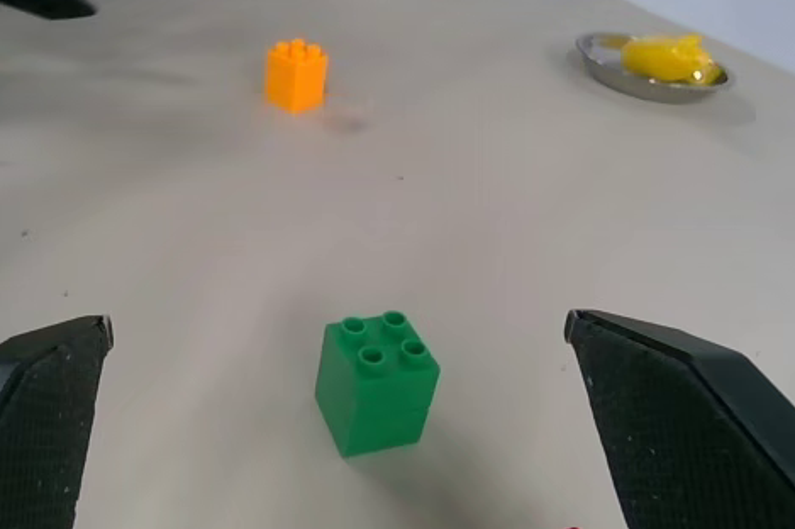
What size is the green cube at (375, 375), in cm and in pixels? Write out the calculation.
True span ≈ 4.9 cm
Opposite edges: (364, 317), (390, 449)
Span in pixels = sqrt((390 - 364)^2 + (449 - 317)^2) = 135 px
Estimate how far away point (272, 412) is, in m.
0.250
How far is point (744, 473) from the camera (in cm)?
6.5
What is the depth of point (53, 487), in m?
0.080
